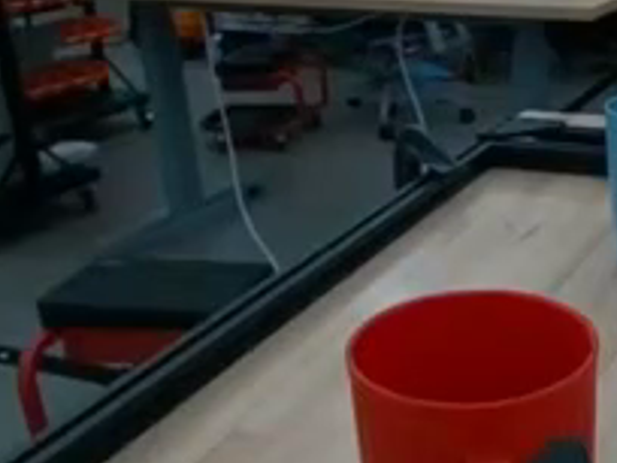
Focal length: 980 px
What is the distance between the camera and the red mug @ (470,428)? Use cm. Format: JSON
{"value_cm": 29.0}
Which lies at a shorter distance from the camera: the spot at pixel (68,255) or the spot at pixel (297,413)? Format: JSON
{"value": "spot at pixel (297,413)"}
Estimate how far from the lens the spot at pixel (443,461) is. Use cm. Format: JSON
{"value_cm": 29.8}
What's the camera depth reading for the spot at pixel (506,346)? Use cm. Format: JSON
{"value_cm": 36.6}
distance from camera to the spot at pixel (264,234)? Use cm. Format: JSON
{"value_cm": 307.5}
